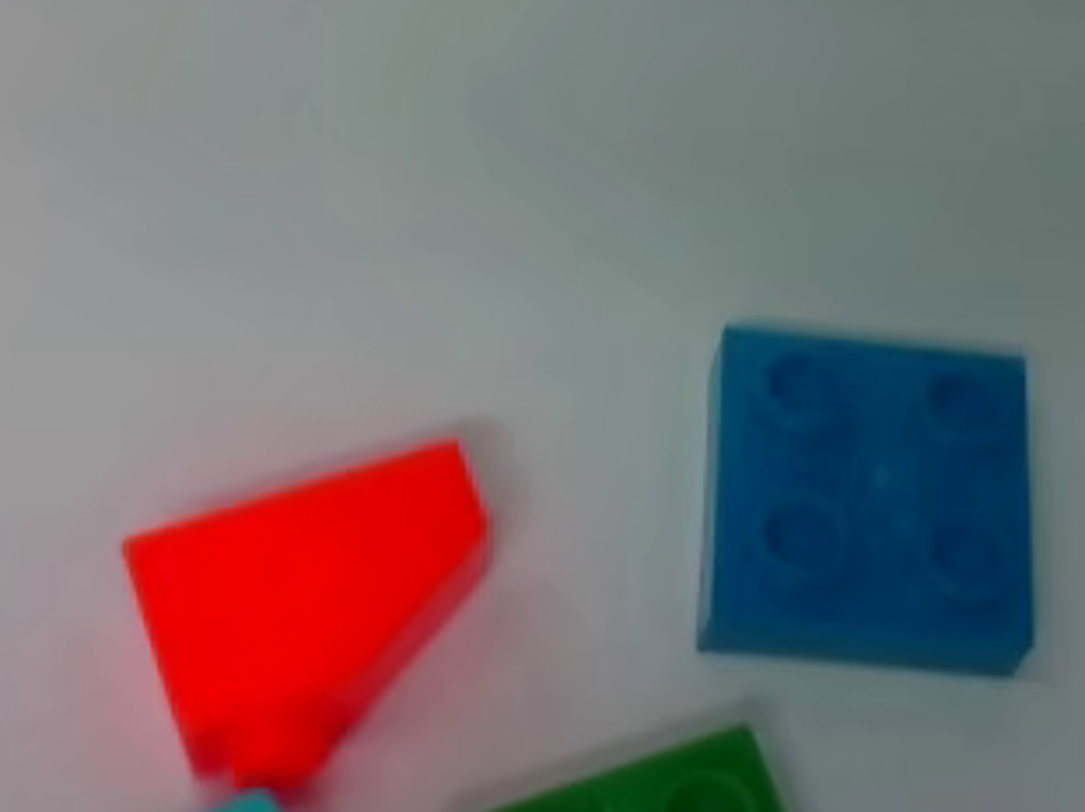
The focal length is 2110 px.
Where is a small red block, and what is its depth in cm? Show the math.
Position in the image: (288, 600)
Endpoints: (162, 678), (475, 579)
Size in the image = sqrt((475 - 162)**2 + (678 - 579)**2) = 328 px
Actual size ~ 2.8 cm
Depth = focal length * actual size / size in the image = 2110 * 2.8 / 328 = 18.0 cm
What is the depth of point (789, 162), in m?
0.226
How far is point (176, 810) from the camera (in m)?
0.188
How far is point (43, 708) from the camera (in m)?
0.190
